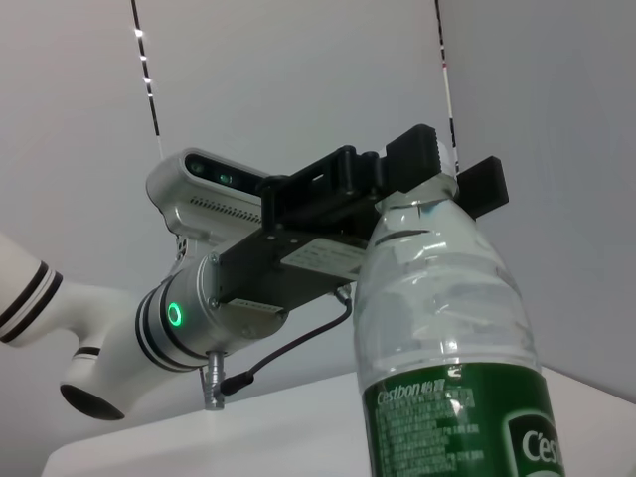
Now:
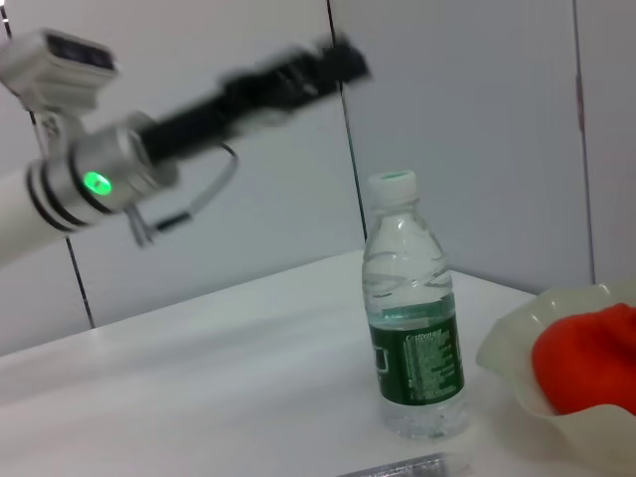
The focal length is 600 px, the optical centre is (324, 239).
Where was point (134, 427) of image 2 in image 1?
out of view
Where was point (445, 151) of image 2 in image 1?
[568, 253]
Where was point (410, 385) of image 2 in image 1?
out of view
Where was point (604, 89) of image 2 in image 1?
out of view
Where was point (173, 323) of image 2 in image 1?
[281, 408]
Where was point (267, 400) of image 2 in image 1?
out of view
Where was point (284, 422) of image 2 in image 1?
out of view
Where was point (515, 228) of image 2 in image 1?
out of view
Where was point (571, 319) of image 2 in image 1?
out of view
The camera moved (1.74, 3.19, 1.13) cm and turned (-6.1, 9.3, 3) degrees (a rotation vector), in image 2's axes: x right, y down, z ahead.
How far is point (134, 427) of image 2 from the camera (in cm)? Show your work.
Same point in image 1: out of view, so can't triangulate
Depth ≈ 49.0 cm
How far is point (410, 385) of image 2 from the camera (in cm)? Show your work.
Same point in image 1: out of view, so can't triangulate
Depth ≈ 38.9 cm
